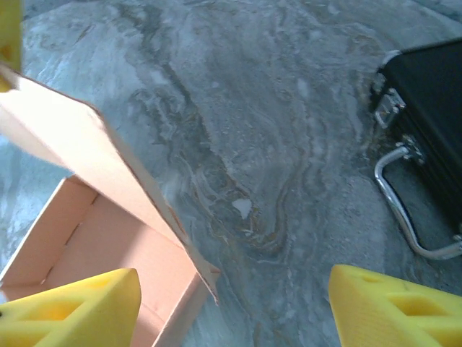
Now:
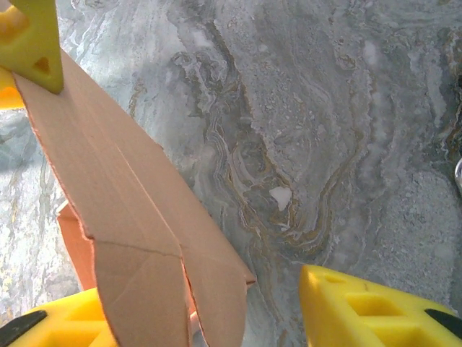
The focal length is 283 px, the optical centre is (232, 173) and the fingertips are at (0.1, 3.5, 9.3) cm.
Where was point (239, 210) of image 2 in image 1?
[206, 222]
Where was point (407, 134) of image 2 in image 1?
[337, 148]
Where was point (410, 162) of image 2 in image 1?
[342, 169]
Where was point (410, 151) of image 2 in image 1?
[341, 161]
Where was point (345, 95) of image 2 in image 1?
[287, 120]
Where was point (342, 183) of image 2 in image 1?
[292, 190]
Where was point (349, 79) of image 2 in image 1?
[289, 107]
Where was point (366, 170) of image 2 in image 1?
[310, 179]
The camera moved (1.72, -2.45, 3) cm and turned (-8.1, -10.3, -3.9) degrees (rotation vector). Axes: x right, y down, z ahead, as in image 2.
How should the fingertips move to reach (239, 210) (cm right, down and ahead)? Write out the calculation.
Same point in image 1: (206, 222)
Lens distortion: small
With the camera's turn undone = (206, 222) rotated by (8.1, 10.3, 3.9) degrees = (255, 181)
Parallax in y = 181 − 210 = -29 px
Pixels from centre = 181 − 173 = 8 px
Depth = (focal length × move down − pixels from centre × move ahead) / parallax = (283 × (-2.45) − 8 × 3) / (-29) = (-693.35 − 24) / (-29) = -717.35 / (-29) = 24.7 cm
Right of the camera = (x − centre x) × depth / focal length = (239 − 232) × 24.7 / 283 = 0.6 cm
Down from the camera = (y − centre y) × depth / focal length = (210 − 173) × 24.7 / 283 = 3.2 cm
Offset = (right, down, depth) − fingertips = (0.6, 3.2, 24.7) − (0.1, 3.5, 9.3) = (0.5, -0.3, 15.4) cm
Between the fingers? no
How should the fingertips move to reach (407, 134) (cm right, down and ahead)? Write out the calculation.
Same point in image 1: (337, 148)
Lens distortion: small
With the camera's turn undone = (337, 148) rotated by (8.1, 10.3, 3.9) degrees = (406, 113)
Parallax in y = 113 − 134 = -21 px
Pixels from centre = 113 − 173 = -60 px
Depth = (focal length × move down − pixels from centre × move ahead) / parallax = (283 × (-2.45) − (-60) × 3) / (-21) = (-693.35 − (-180)) / (-21) = -513.35 / (-21) = 24.4 cm
Right of the camera ≈ 15.3 cm
Down from the camera ≈ -3.5 cm
Offset = (right, down, depth) − fingertips = (15.3, -3.5, 24.4) − (0.1, 3.5, 9.3) = (15.2, -7.0, 15.1) cm
Between the fingers? no
